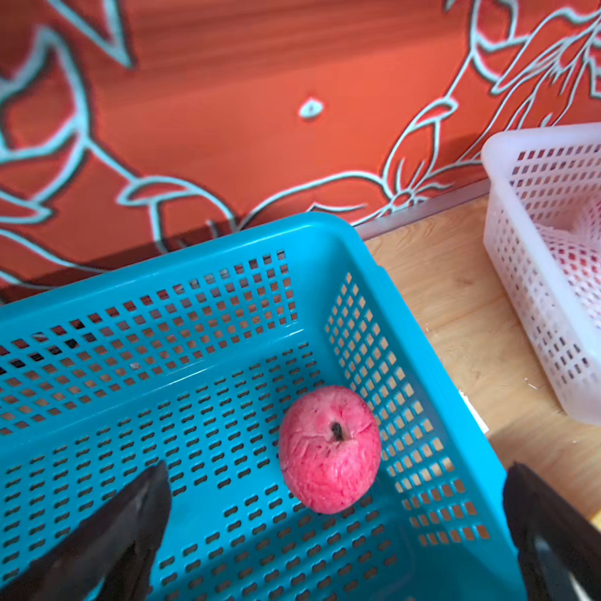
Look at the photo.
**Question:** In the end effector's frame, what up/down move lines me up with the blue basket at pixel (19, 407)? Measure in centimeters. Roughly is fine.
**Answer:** Go 9 cm down.

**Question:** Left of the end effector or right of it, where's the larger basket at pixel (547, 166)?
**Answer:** The larger basket at pixel (547, 166)? right.

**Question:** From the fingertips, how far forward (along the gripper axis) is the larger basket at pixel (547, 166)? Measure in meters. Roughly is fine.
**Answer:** Around 0.29 m to go.

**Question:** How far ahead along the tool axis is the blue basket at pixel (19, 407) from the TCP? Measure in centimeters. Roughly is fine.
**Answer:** Approx. 11 cm.

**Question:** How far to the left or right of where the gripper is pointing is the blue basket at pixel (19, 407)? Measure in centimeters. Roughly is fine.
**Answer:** 22 cm to the left.

